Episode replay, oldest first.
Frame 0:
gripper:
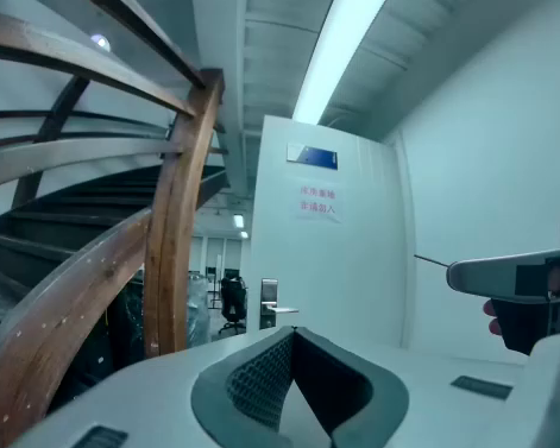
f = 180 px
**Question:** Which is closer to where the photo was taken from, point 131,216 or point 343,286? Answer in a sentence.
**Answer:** Looking at point 131,216 and point 343,286, what sits nearer the lens is point 131,216.

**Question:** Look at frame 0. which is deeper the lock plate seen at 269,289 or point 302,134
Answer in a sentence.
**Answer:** Between point 302,134 and the lock plate seen at 269,289, the one that lies farther from the camera is point 302,134.

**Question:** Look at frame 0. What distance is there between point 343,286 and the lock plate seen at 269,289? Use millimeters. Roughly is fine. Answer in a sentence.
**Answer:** The real-world distance between point 343,286 and the lock plate seen at 269,289 is approximately 351 mm.

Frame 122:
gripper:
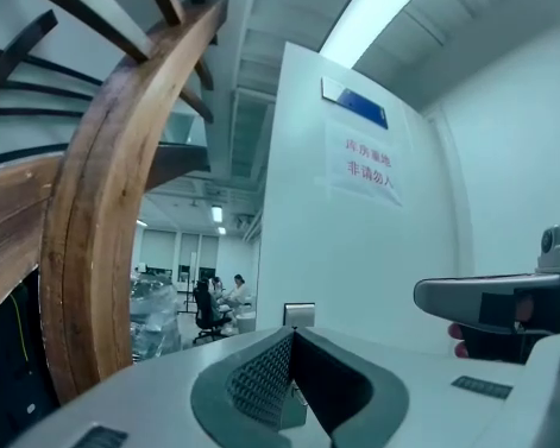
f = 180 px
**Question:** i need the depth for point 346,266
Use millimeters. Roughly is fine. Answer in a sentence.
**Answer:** By my estimate, point 346,266 is 398 mm from the camera.

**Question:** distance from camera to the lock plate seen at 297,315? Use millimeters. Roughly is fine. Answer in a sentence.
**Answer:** The camera is separated from the lock plate seen at 297,315 by 337 mm.

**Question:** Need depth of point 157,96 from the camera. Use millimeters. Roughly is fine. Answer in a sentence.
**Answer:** Along the camera's viewing axis, point 157,96 is 348 mm out.

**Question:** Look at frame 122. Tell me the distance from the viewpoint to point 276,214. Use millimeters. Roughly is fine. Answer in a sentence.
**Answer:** Point 276,214 lies at roughly 374 mm from the camera.

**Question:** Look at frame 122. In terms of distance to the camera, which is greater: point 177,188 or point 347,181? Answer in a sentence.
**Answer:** In terms of distance to the camera, between point 177,188 and point 347,181 the larger belongs to point 177,188.

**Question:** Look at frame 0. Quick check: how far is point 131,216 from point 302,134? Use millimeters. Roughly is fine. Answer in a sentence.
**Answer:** The real-world distance between point 131,216 and point 302,134 is approximately 886 mm.

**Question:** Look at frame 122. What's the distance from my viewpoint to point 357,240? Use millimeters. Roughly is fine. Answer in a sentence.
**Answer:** Point 357,240 sits 421 mm from the camera.

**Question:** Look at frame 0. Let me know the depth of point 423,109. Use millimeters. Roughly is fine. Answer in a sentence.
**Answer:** Seen from the camera, point 423,109 lies at a depth of 780 mm.

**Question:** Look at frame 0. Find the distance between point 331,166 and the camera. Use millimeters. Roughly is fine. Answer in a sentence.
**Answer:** The range from the camera to point 331,166 is 906 mm.

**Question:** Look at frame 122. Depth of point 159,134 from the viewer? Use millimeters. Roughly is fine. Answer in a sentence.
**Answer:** From the lens, point 159,134 is about 415 mm away.

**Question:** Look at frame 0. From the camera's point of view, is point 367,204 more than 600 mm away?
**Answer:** Yes.

